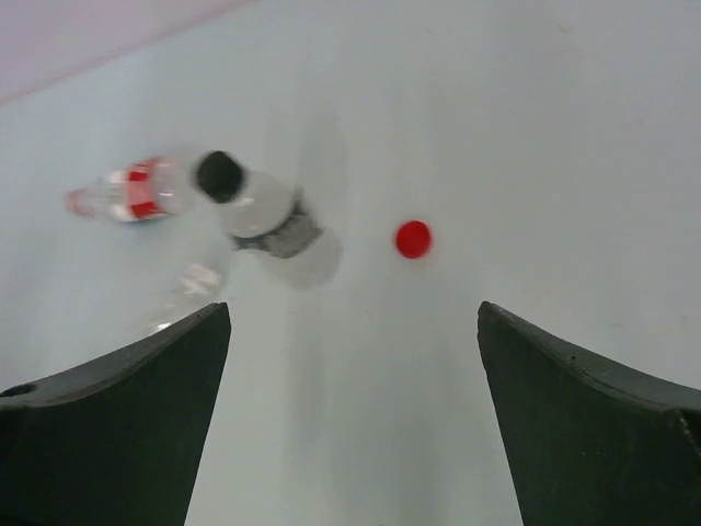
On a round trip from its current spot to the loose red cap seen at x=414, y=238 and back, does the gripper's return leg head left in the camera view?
yes
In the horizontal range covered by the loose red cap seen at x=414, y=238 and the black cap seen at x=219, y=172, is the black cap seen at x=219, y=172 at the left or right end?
left
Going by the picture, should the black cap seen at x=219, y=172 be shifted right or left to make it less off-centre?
right
